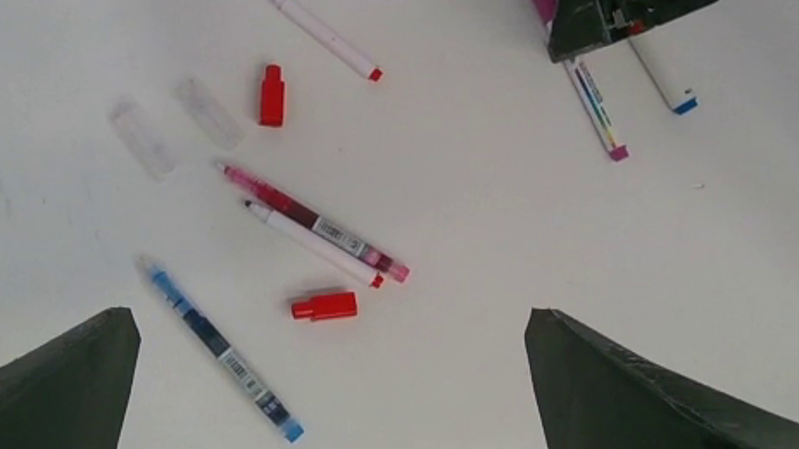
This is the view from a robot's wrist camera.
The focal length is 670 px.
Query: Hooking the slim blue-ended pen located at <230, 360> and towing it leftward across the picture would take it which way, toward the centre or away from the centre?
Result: away from the centre
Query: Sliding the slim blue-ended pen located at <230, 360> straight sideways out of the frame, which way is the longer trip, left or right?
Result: right
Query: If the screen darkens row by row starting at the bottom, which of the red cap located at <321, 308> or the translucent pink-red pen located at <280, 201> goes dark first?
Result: the red cap
